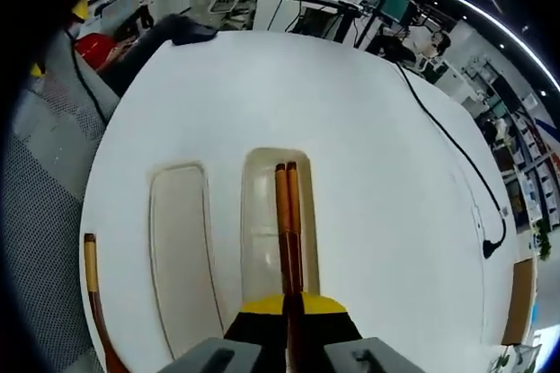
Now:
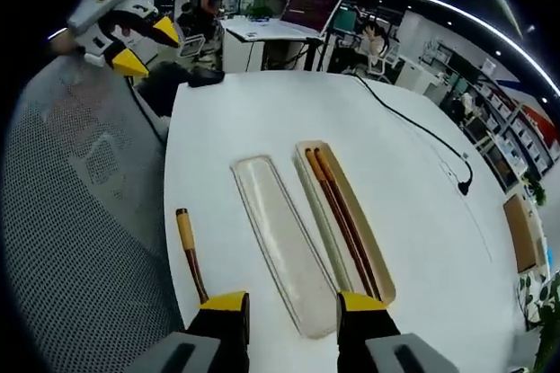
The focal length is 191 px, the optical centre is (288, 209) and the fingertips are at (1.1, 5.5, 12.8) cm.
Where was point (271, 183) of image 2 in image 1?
[193, 209]
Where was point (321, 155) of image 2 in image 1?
[294, 177]
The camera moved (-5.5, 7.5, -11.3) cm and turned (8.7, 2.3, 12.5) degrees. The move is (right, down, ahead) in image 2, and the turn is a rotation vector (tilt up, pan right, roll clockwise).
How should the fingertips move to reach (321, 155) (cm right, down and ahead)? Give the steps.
Same point in image 1: (294, 177)
Lens distortion: small
Corrected for the turn = (294, 177) rotated by (-8.7, -2.3, -12.5) degrees = (283, 206)
Shift in y = 206 - 155 = 51 px
Pixels from centre = 206 - 209 = -3 px
Depth = (focal length * move down - pixels from centre * move ahead) / shift = (191 * 7.5 - (-3) * (-11.3)) / 51 = (1432.5 - 33.9) / 51 = 1398.6 / 51 = 27.4 cm
Right of the camera ≈ 5.0 cm
Down from the camera ≈ -8.0 cm
From the fingertips = (right, down, depth) - fingertips = (5.0, -8.0, 27.4) - (1.1, 5.5, 12.8) = (3.9, -13.5, 14.6) cm
Between the fingers? no
